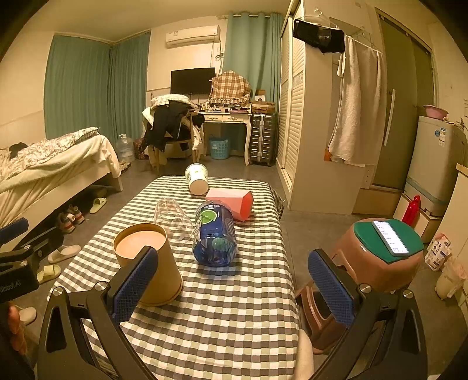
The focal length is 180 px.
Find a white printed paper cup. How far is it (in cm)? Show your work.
Pixel: (197, 172)
Edges: (186, 180), (207, 178)
Span in the image = √((207 − 186)² + (180 − 178)²) = 21 px
True span ≈ 5.8 cm
Depth = focal length × true span / span in the image = 180 × 5.8 / 21 = 49.7 cm
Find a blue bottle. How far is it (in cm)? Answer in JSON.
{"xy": [215, 244], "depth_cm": 24.6}
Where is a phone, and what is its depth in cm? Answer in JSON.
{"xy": [385, 235], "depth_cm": 37.5}
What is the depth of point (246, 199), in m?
0.371
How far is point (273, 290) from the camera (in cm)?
22.5
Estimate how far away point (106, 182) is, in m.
1.552
